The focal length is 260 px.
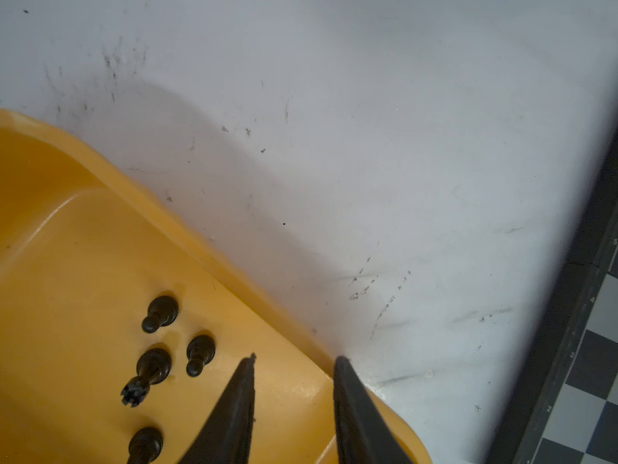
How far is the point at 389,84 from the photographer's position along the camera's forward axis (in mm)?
162

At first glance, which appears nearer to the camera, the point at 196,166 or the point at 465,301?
the point at 196,166

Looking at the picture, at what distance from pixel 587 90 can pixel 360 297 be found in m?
0.205

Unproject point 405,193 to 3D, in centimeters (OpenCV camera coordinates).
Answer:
(6.1, -2.3, 16.9)

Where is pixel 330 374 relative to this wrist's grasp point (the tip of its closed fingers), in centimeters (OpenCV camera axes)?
(1.4, 0.5, 1.2)

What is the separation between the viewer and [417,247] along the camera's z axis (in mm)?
174

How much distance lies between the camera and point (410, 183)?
0.556 feet

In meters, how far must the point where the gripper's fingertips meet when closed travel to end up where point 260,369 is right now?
0.075

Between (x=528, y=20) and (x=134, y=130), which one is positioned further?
(x=528, y=20)

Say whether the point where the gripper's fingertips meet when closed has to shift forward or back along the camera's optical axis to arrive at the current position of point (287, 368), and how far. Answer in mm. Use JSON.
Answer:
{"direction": "forward", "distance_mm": 67}

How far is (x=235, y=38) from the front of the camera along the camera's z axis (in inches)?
5.67

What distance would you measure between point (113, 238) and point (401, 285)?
173 millimetres

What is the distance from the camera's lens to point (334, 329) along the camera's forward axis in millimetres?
168

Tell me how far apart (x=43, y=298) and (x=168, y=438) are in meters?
0.101

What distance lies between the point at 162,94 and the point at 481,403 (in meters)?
0.277

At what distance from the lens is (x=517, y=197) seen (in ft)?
0.603

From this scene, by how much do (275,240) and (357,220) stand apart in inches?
2.05

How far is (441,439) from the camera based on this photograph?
187mm

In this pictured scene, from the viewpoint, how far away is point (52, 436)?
0.136m

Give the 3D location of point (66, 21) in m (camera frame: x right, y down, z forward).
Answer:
(-0.129, -0.104, 0.128)

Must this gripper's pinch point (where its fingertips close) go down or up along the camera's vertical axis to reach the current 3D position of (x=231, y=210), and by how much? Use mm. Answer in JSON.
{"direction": "up", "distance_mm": 61}

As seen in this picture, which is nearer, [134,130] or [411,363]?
[134,130]

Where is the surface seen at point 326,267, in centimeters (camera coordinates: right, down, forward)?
(1.0, 2.1, 16.4)

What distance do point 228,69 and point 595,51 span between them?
24.7 centimetres

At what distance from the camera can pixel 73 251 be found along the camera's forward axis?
0.433 ft
